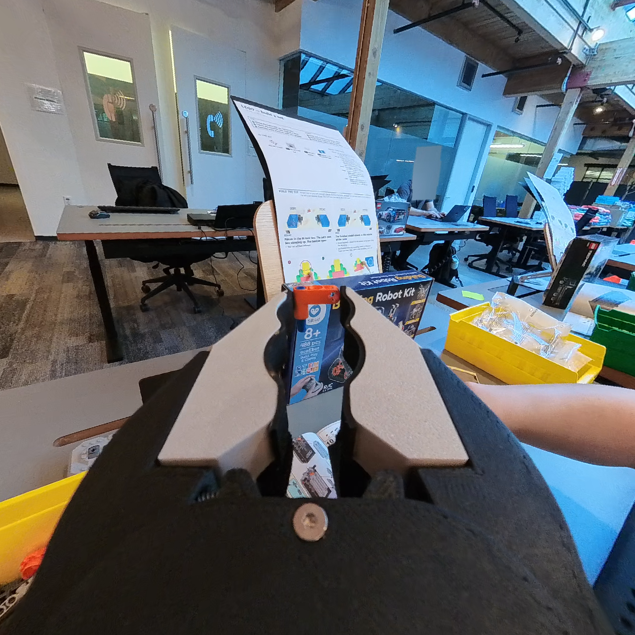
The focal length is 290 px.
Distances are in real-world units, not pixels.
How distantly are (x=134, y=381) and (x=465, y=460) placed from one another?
63.6 centimetres

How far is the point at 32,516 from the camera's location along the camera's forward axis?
276 millimetres

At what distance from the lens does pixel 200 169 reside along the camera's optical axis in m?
4.027

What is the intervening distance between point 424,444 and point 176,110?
4774 millimetres

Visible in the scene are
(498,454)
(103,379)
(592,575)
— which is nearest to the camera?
(498,454)

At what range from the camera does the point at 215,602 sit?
0.042m

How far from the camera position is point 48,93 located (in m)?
3.031

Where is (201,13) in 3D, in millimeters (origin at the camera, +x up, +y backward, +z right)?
(3525, -3399, -1349)

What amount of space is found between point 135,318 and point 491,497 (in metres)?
2.500

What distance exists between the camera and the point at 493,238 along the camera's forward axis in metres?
4.456

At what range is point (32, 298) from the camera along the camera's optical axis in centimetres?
225.5

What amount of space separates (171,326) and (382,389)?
2.295m

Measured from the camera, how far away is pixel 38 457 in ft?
1.340

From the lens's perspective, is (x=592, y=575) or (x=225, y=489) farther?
(x=592, y=575)

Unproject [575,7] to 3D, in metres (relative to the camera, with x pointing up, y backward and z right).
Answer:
(4.264, -4.003, 3.541)

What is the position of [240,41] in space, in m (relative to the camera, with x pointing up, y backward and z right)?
(3.517, -3.731, -0.975)

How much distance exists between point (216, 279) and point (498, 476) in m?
3.191

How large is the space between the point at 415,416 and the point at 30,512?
0.390 meters

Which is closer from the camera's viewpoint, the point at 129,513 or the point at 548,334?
the point at 129,513

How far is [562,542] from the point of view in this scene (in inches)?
1.98

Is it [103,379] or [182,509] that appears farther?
[103,379]

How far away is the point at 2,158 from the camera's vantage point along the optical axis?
3.898 m

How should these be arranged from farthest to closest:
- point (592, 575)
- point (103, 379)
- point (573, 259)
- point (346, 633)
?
point (573, 259) > point (103, 379) > point (592, 575) > point (346, 633)
